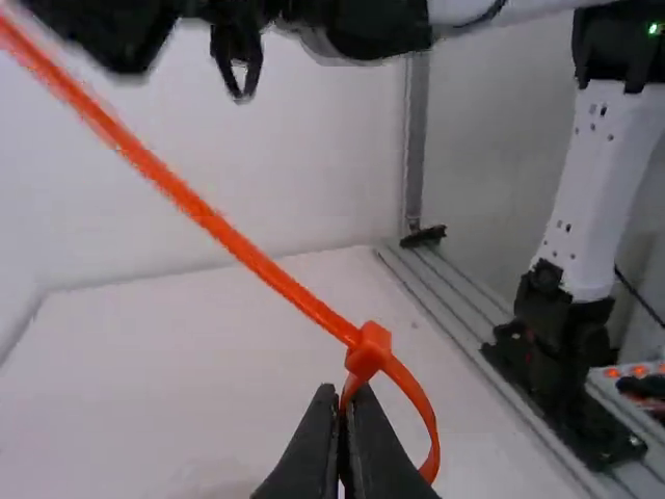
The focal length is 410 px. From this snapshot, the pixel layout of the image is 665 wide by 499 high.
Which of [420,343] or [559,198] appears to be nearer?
[559,198]

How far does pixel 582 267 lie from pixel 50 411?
661 mm

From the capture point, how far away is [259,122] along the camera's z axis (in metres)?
0.796

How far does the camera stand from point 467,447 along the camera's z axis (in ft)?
1.524

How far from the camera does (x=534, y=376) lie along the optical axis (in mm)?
472

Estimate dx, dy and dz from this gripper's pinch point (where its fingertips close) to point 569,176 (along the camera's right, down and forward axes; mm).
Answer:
(213, -106, 281)

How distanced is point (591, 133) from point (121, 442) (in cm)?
60.1

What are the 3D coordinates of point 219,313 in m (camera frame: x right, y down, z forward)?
(-0.218, 0.108, 0.726)

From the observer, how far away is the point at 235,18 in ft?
0.639

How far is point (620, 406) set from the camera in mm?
475

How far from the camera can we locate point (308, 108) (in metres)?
0.812

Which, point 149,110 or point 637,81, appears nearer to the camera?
point 637,81

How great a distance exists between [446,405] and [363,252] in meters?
0.470

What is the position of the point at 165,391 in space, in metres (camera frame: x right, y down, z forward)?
(-0.243, 0.191, 0.558)

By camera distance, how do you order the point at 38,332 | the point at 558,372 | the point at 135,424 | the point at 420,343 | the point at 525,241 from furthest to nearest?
the point at 525,241, the point at 38,332, the point at 420,343, the point at 135,424, the point at 558,372

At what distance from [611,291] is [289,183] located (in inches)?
24.59

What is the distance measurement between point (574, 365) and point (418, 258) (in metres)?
0.425

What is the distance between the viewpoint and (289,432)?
0.489 meters

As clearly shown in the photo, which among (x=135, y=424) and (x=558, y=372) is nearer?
(x=558, y=372)

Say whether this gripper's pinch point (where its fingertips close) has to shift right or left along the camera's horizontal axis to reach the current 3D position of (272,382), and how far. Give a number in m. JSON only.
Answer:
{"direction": "left", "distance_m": 0.097}

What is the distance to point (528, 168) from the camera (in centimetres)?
99.4

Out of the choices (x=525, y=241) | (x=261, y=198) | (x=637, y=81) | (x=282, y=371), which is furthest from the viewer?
(x=525, y=241)

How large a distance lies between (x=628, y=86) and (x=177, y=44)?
683mm

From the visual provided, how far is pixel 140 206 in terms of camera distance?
80.0 centimetres

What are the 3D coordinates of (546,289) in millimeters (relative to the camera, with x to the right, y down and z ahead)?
(208, 37, 410)

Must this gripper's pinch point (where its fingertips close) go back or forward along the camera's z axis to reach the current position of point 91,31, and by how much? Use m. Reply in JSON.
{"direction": "forward", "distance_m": 0.040}

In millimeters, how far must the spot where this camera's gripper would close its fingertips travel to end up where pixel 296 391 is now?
484
